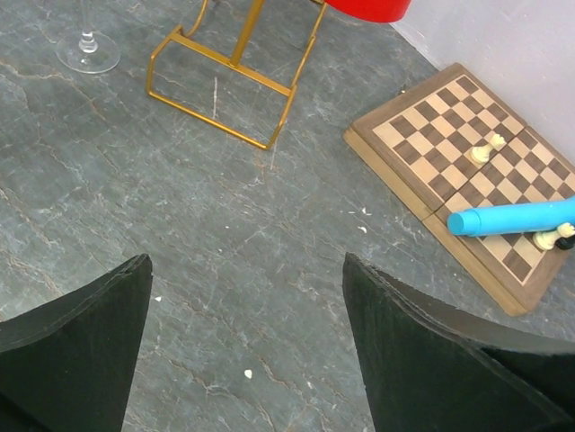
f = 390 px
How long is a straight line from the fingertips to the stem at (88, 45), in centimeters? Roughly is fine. Estimated at 41 centimeters.
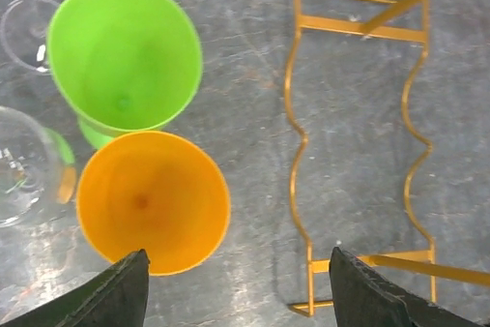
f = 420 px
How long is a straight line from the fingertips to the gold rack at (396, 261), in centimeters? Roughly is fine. Estimated at 28 centimeters.
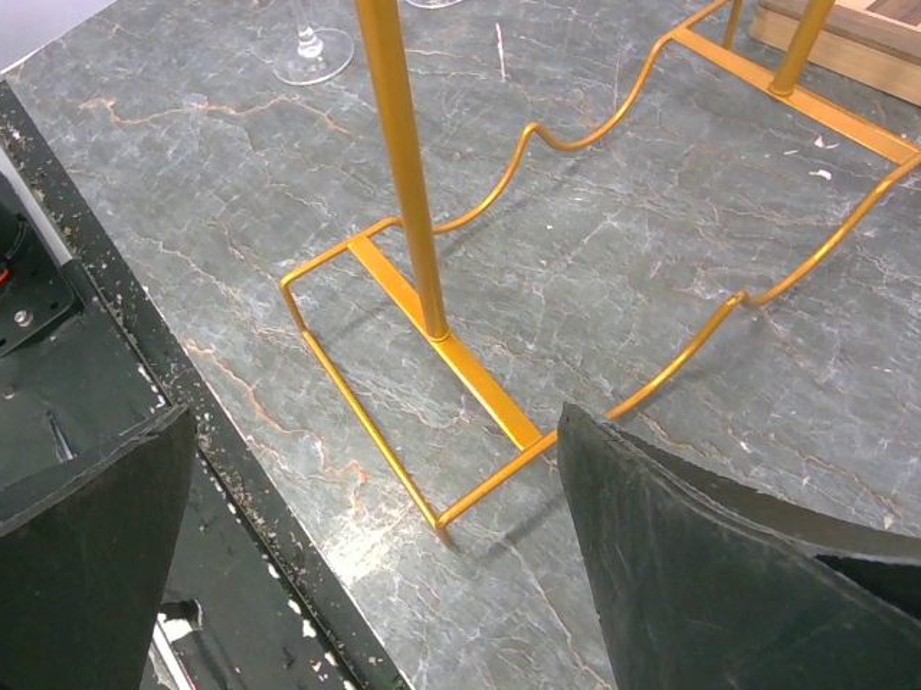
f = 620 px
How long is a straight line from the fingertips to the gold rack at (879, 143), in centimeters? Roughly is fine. Estimated at 31 centimeters.
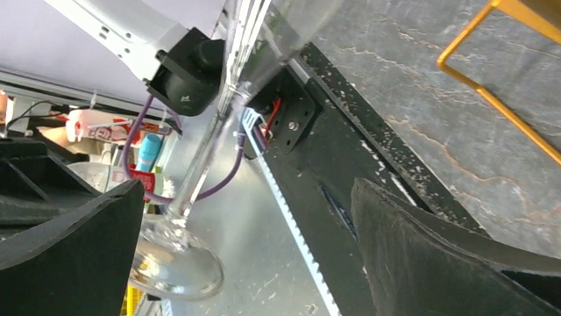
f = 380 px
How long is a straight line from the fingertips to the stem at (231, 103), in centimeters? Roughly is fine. Estimated at 4 centimeters.
